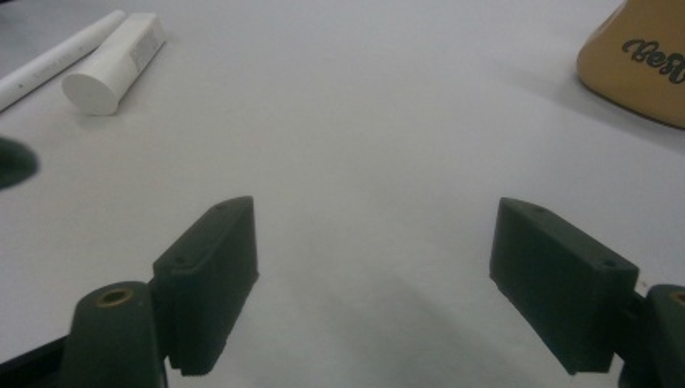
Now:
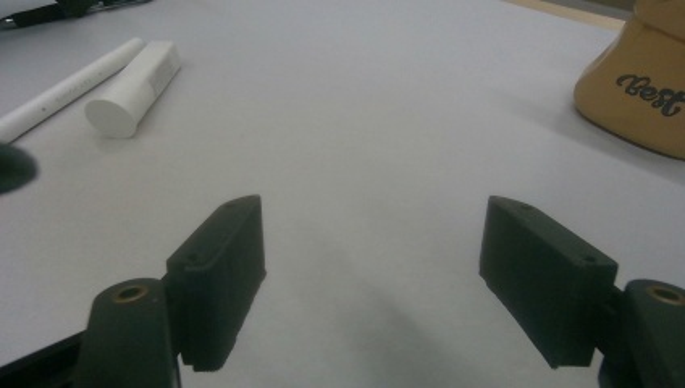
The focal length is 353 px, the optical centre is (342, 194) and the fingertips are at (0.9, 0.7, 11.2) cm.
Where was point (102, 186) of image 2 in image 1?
[84, 166]
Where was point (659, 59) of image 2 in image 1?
[670, 20]
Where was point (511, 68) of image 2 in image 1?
[512, 37]
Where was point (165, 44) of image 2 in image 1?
[148, 17]
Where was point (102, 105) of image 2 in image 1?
[82, 81]
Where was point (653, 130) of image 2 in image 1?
[660, 98]
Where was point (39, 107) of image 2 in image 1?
[16, 84]
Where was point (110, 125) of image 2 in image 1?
[90, 101]
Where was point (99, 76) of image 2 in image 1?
[79, 51]
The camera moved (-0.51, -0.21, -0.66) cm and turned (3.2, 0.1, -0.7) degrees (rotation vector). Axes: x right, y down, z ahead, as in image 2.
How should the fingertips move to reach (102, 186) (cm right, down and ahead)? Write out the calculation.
Same point in image 1: (84, 166)
Lens distortion: small
With the camera's turn undone = (84, 166) rotated by (-3.2, -0.1, 0.7) degrees = (84, 183)
Parallax in x = 84 - 102 = -18 px
Pixels from centre = 84 - 342 = -258 px
Depth = (focal length * move right - pixels from centre * move ahead) / parallax = (353 * (-0.51) - (-258) * (-0.66)) / (-18) = (-180.03 - 170.28) / (-18) = -350.31 / (-18) = 19.5 cm
Right of the camera = (x - centre x) * depth / focal length = (102 - 342) * 19.5 / 353 = -13.3 cm
Down from the camera = (y - centre y) * depth / focal length = (186 - 194) * 19.5 / 353 = -0.4 cm
From the fingertips = (right, down, depth) - fingertips = (-13.3, -0.4, 19.5) - (0.9, 0.7, 11.2) = (-14.2, -1.1, 8.3) cm
Is that point where the fingertips would close? no
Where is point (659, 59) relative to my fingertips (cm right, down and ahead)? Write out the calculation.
Same point in image 1: (670, 20)
Lens distortion: small, but the point shifts too little to triangulate reliably
Depth by eye ≈ 17.6 cm
Right of the camera ≈ 16.0 cm
Down from the camera ≈ -6.8 cm
From the fingertips = (right, down, depth) - fingertips = (16.0, -6.8, 17.6) - (0.9, 0.7, 11.2) = (15.1, -7.5, 6.4) cm
Is that point where the fingertips would close? no
